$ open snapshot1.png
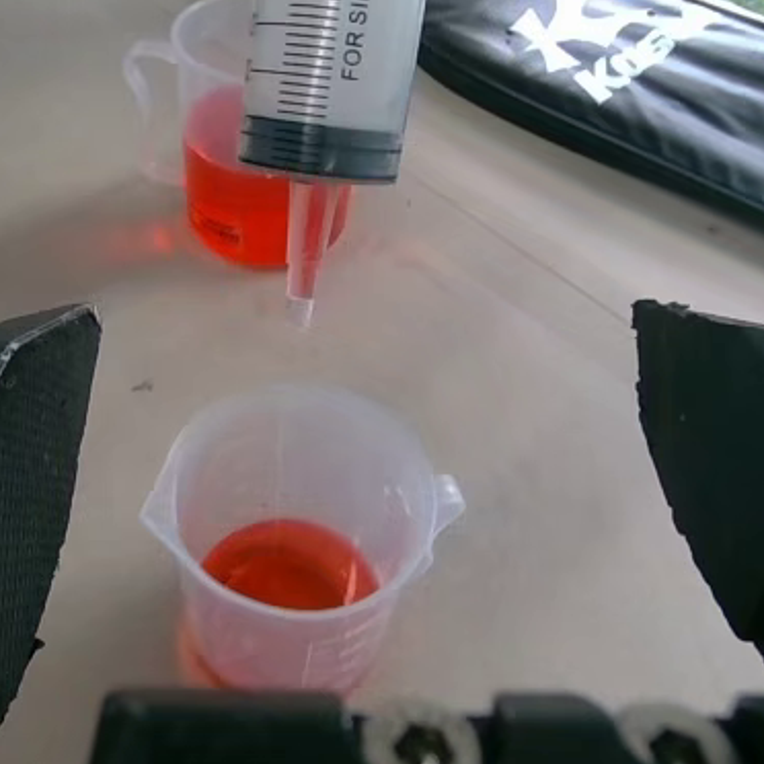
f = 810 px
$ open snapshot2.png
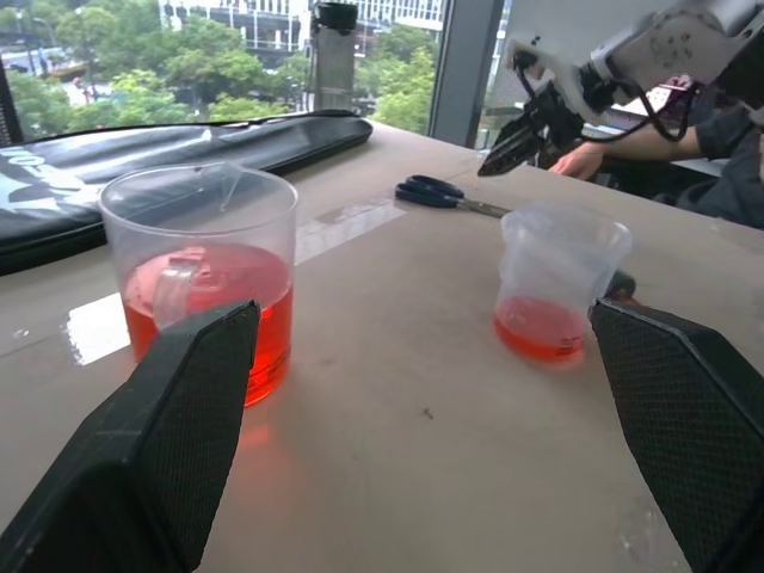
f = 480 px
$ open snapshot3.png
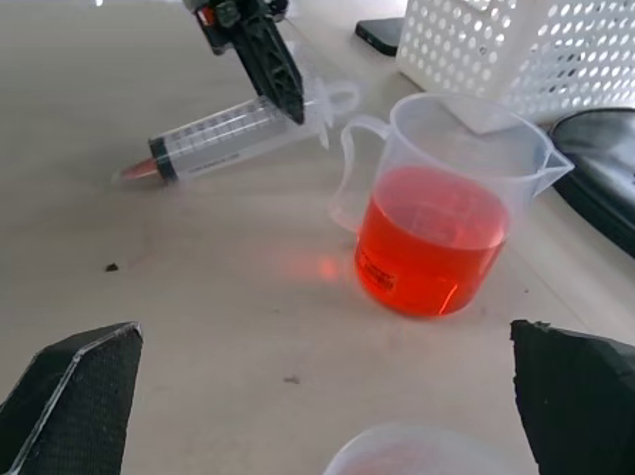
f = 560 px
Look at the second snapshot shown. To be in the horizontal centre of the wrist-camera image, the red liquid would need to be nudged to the left.
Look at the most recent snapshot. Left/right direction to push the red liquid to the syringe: left.
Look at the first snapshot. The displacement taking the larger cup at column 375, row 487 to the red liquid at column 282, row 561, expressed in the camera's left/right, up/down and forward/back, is 28 millimeters to the left, 26 millimeters down and 9 millimeters forward.
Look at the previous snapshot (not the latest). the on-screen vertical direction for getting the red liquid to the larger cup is up
